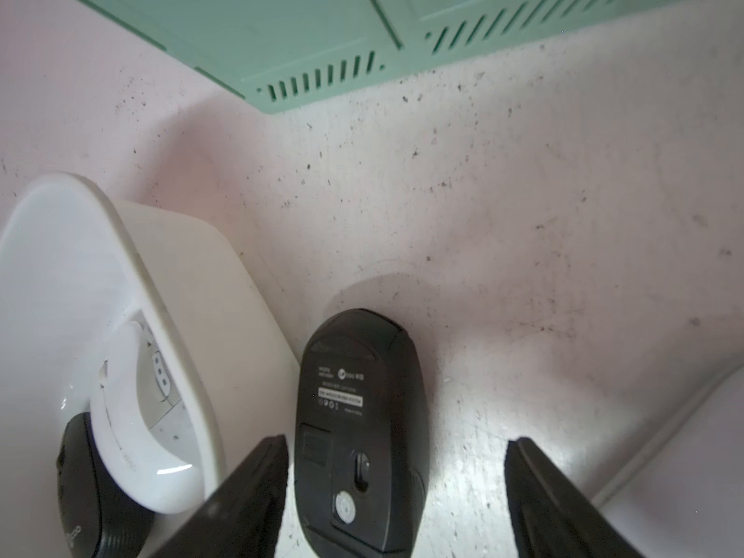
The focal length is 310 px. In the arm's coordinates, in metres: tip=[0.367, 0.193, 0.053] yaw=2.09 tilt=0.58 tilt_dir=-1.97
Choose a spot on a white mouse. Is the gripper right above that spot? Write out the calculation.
White mouse: pixel (143, 433)
Going straight down, the gripper lands at: (442, 400)
Error right in the picture ~ -0.150 m
Error up in the picture ~ -0.027 m
Picture right, in the arm's axes = (cos(yaw), sin(yaw)) = (cos(2.09), sin(2.09)) = (-0.496, 0.868)
Picture up, in the arm's axes = (-sin(yaw), cos(yaw)) = (-0.868, -0.496)
Move = error right * picture right + error up * picture up = -0.150 * (-0.496, 0.868) + (-0.027) * (-0.868, -0.496) = (0.098, -0.117) m
Target = tip + move = (0.367, 0.193) + (0.098, -0.117) = (0.465, 0.076) m
Distance to move = sqrt(0.098**2 + (-0.117)**2) = 0.153 m
Lined up (within 0.02 m)? 0.153 >= 0.02, so no
